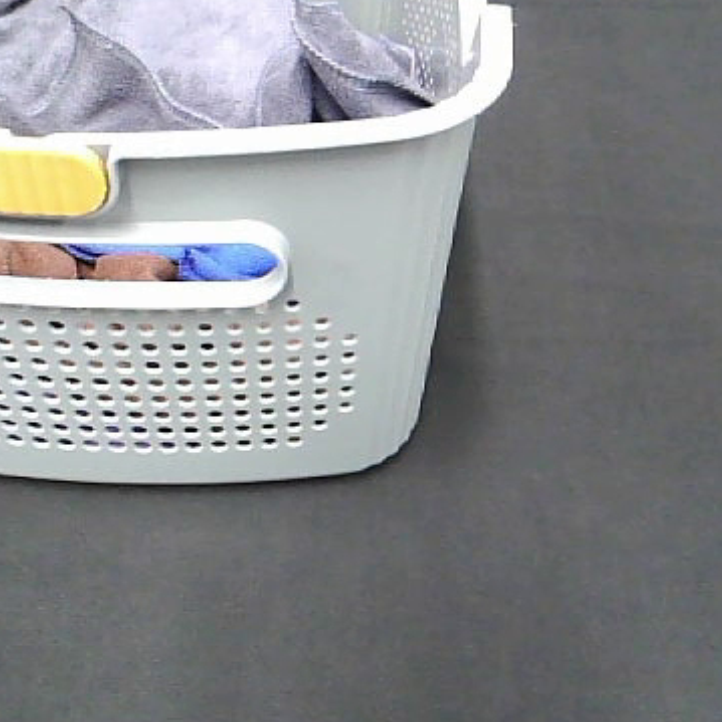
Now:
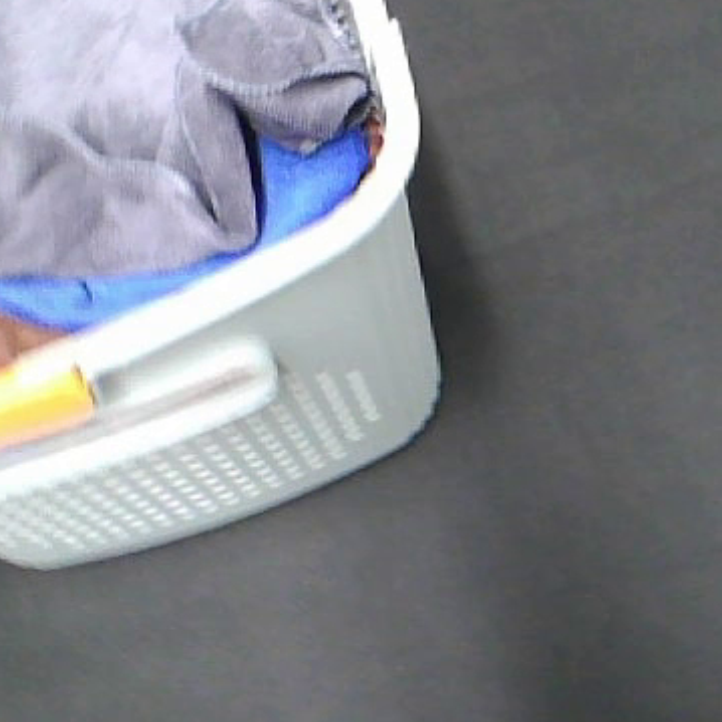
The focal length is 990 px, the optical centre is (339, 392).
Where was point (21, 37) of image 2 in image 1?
[134, 4]
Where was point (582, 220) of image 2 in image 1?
[591, 340]
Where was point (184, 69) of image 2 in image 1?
[276, 59]
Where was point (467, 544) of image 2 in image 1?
[391, 586]
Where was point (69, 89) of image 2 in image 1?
[159, 56]
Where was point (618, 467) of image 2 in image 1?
[566, 562]
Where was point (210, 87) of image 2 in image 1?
[301, 63]
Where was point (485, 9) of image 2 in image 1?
[551, 153]
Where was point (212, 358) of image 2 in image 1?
[228, 222]
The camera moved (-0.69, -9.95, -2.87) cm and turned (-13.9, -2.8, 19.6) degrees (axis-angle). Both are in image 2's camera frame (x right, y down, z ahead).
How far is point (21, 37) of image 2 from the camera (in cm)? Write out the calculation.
Match in image 1: (134, 4)
Lens distortion: small
Corrected for the turn = (134, 4) rotated by (13.9, 2.8, -19.6) degrees = (-14, -196)
Parallax in y = -196 - 37 = -233 px
Pixels from centre = -196 - 392 = -588 px
Depth = (focal length * move down - pixels from centre * move ahead) / parallax = (990 * (-9.95) - (-588) * (-2.87)) / (-233) = (-9850.5 - 1687.56) / (-233) = -11538.06 / (-233) = 49.5 cm
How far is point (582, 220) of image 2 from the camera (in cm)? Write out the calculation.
Match in image 1: (591, 340)
Lens distortion: small
Corrected for the turn = (591, 340) rotated by (13.9, 2.8, -19.6) degrees = (581, -5)
Parallax in y = -5 - 220 = -225 px
Pixels from centre = -5 - 392 = -397 px
Depth = (focal length * move down - pixels from centre * move ahead) / parallax = (990 * (-9.95) - (-397) * (-2.87)) / (-225) = (-9850.5 - 1139.39) / (-225) = -10989.89 / (-225) = 48.8 cm
